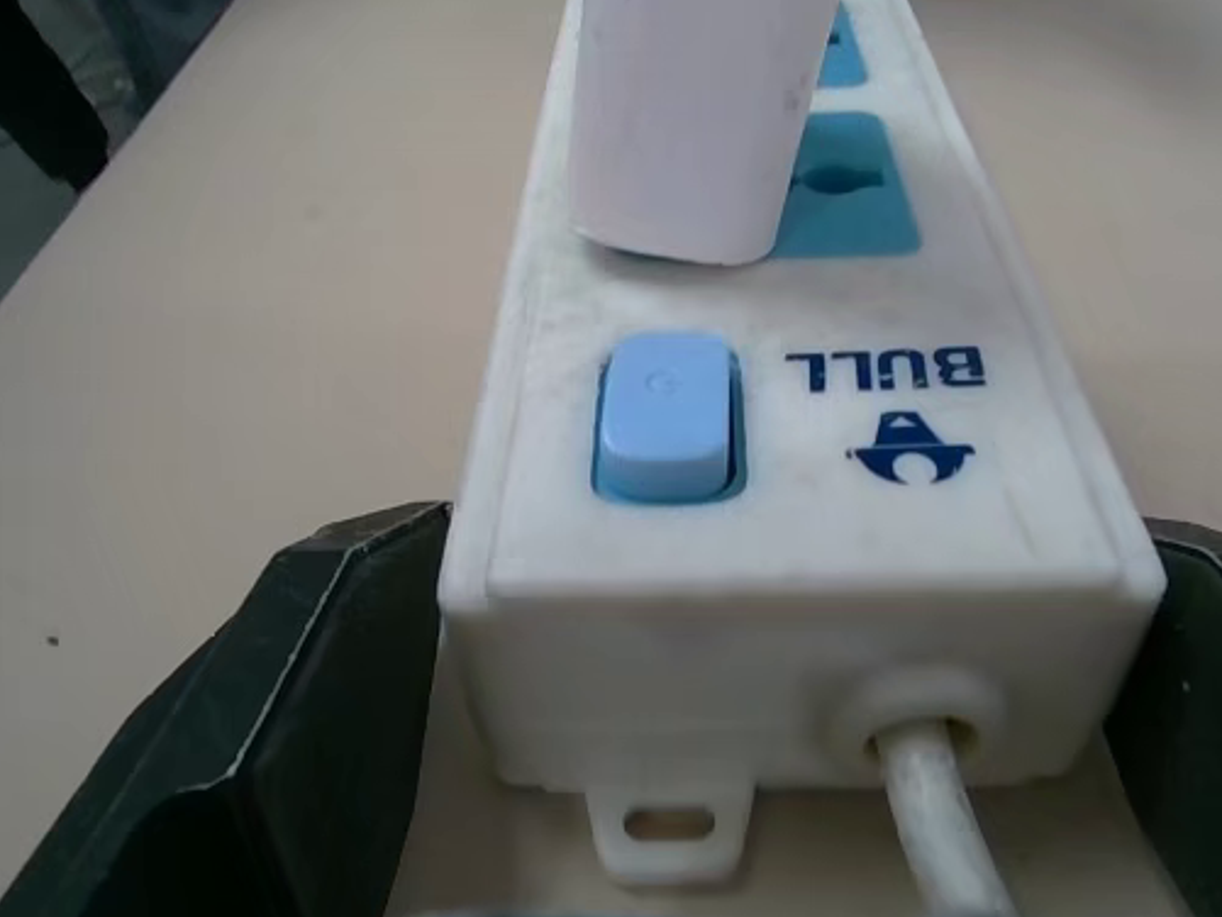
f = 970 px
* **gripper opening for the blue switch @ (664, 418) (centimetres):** 1.1
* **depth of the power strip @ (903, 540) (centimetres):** 7.3
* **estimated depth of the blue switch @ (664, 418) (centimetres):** 7.8
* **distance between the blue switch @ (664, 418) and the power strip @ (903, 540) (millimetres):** 21
